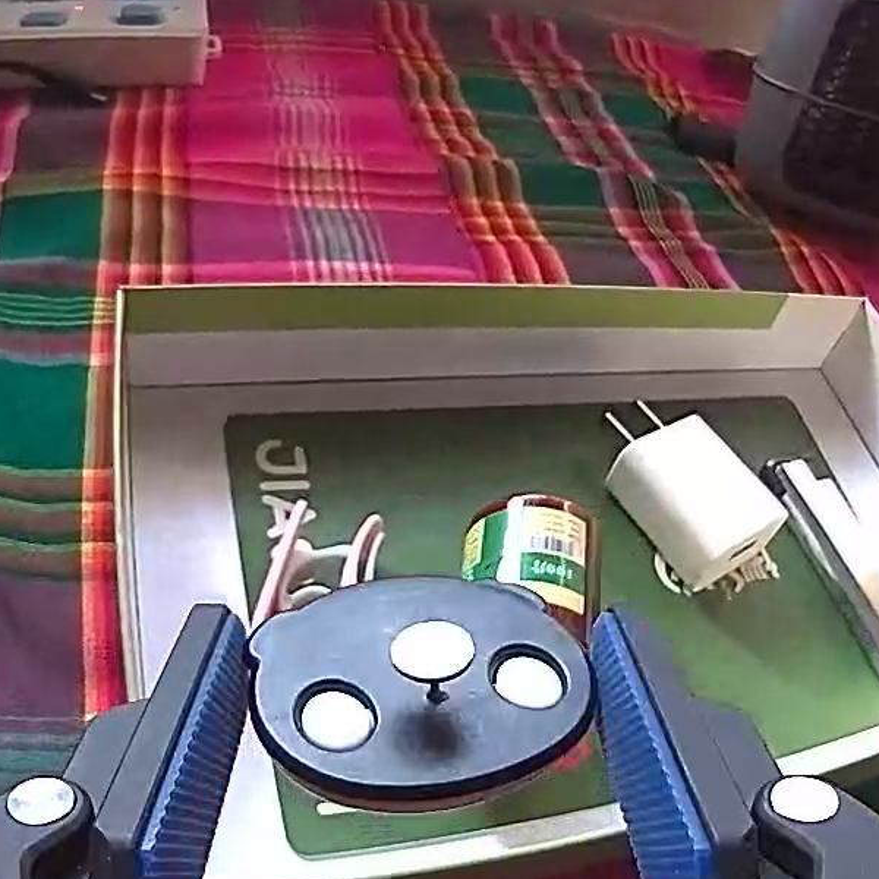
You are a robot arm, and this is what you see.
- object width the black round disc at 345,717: 4.4 cm
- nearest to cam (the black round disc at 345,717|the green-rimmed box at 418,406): the black round disc
